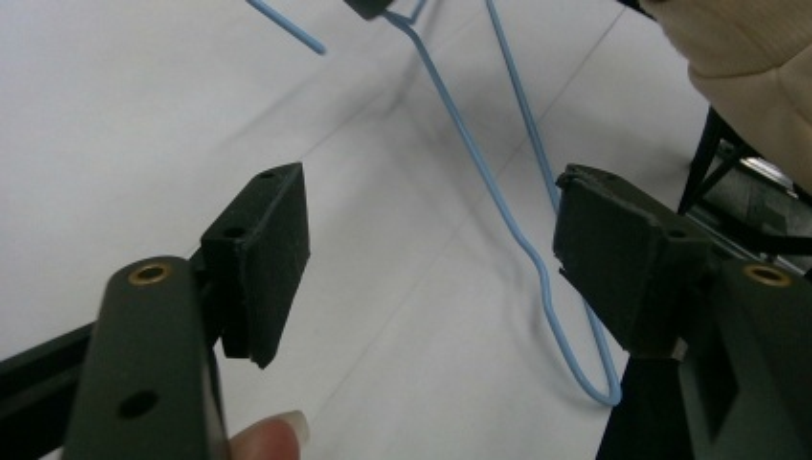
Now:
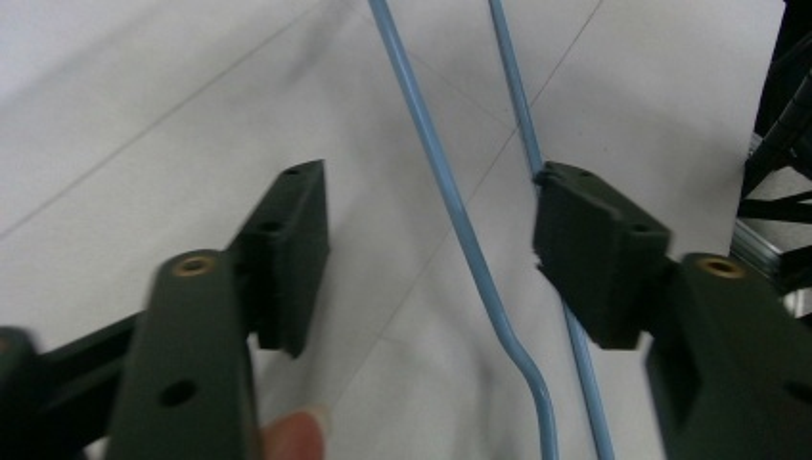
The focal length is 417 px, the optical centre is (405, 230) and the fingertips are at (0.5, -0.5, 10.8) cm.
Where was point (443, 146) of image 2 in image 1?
[475, 149]
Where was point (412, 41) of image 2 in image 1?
[448, 81]
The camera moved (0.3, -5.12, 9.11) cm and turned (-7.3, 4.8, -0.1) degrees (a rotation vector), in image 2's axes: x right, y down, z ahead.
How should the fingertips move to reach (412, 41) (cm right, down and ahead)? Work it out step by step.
Match in image 1: (448, 81)
Lens distortion: small, but there's too little parallax to triangulate reliably
Depth by eye ≈ 17.2 cm
Right of the camera = (x - centre x) * depth / focal length = (412 - 405) * 17.2 / 417 = 0.3 cm
Down from the camera = (y - centre y) * depth / focal length = (41 - 230) * 17.2 / 417 = -7.8 cm
Offset = (right, down, depth) - fingertips = (0.3, -7.8, 17.2) - (0.5, -0.5, 10.8) = (-0.2, -7.3, 6.4) cm
Would closing now pinch that exact spot? no
